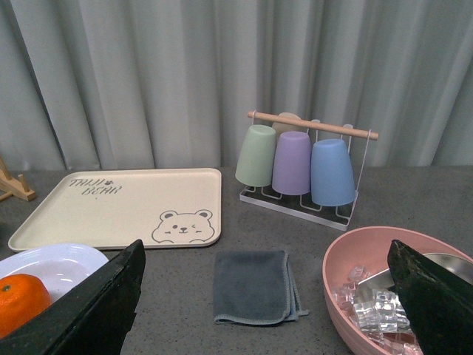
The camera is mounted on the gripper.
forward TCP travel left to the orange at [25, 297] ... 16.4 cm
the orange at [25, 297] above/below tool axis (wrist cam) ... Down by 23.7 cm
forward reach from the gripper tips to the pink bowl at [365, 245] ... 24.4 cm
the orange at [25, 297] lateral side relative to the gripper ... Left
the pink bowl at [365, 245] left-right offset relative to the gripper ... Right by 17.6 cm
